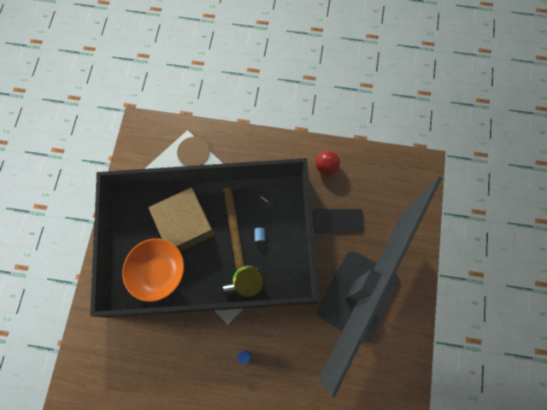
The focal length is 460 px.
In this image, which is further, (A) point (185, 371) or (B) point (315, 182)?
(B) point (315, 182)

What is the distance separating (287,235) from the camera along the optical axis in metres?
1.360

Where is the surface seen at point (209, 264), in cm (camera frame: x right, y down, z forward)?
(-18.6, 17.4, 134.0)

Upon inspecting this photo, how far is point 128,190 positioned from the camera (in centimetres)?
140.6

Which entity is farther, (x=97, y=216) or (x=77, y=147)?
(x=77, y=147)

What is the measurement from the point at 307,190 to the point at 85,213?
1390 mm

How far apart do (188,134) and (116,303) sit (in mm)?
557

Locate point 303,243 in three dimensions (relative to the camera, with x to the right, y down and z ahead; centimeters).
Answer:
(9.0, 11.5, 135.3)

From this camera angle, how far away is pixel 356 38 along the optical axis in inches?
97.41

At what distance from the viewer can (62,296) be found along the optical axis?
2.117m

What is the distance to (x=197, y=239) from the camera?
4.334 feet

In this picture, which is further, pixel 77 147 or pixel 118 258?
pixel 77 147

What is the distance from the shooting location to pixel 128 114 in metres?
1.481

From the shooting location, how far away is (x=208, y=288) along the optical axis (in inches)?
52.00

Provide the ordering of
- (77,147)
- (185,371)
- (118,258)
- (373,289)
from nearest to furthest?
(373,289)
(185,371)
(118,258)
(77,147)

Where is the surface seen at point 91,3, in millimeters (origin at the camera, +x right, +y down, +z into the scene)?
(-1022, -1127, 2561)

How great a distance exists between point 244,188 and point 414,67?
4.847 ft

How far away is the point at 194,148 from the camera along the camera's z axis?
143.8 centimetres

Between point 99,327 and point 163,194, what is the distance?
0.425 meters

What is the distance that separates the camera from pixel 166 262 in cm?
127.7

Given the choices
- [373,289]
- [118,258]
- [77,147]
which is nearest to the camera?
[373,289]

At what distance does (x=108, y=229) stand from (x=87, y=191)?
102.5 cm

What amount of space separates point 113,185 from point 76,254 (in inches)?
37.33
